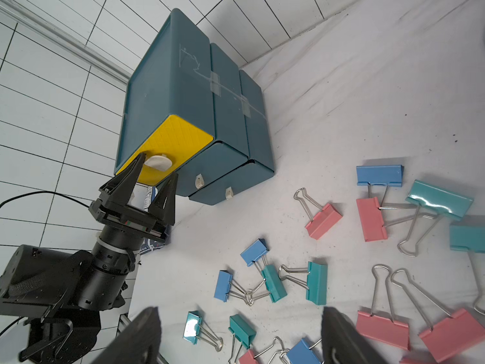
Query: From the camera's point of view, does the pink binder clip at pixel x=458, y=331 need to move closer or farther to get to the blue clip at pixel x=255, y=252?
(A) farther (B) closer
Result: A
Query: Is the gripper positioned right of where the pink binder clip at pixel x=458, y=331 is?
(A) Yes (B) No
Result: B
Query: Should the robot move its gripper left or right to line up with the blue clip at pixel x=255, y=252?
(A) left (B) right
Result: B
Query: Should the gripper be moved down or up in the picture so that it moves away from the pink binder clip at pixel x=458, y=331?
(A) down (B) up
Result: B
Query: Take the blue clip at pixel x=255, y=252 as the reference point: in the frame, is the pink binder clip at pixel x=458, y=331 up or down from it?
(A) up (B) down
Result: B
